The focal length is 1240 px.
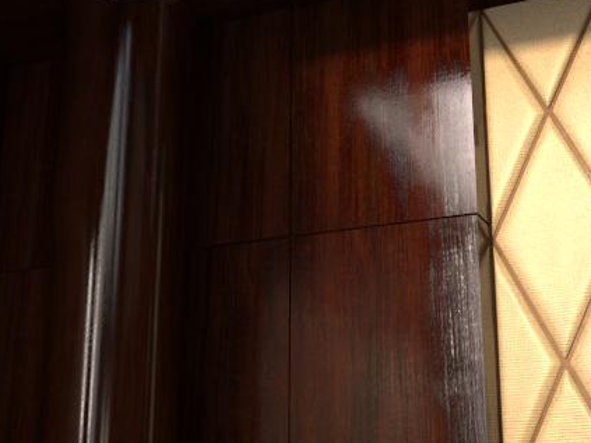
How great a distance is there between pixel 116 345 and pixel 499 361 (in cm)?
84

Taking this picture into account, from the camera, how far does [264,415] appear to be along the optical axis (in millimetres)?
2871

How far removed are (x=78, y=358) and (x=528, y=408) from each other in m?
0.98

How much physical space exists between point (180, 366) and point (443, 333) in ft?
2.17

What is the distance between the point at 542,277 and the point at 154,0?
3.65ft

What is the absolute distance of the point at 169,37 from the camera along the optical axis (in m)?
2.94

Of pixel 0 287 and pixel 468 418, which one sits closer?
pixel 468 418

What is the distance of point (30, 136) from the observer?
340 centimetres

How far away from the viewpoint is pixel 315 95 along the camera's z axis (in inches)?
120

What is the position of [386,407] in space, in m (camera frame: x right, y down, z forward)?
(0.20, 0.41, 2.75)

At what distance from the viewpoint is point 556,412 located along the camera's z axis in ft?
8.81

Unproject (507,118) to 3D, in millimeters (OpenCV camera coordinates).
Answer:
(498, -243, 2919)

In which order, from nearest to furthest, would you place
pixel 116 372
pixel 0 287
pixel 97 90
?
pixel 116 372, pixel 97 90, pixel 0 287

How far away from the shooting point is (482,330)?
8.89 feet

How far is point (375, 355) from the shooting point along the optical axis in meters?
2.79

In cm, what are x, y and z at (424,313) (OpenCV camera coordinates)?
(28, 20, 277)

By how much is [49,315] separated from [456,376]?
0.91 metres

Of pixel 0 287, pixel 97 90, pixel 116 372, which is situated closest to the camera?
pixel 116 372

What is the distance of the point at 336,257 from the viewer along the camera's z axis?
2.90 m

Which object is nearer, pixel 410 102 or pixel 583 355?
pixel 583 355

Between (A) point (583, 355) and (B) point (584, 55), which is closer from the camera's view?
(A) point (583, 355)

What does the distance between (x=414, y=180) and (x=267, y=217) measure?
1.23 feet

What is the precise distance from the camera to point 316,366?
9.34ft
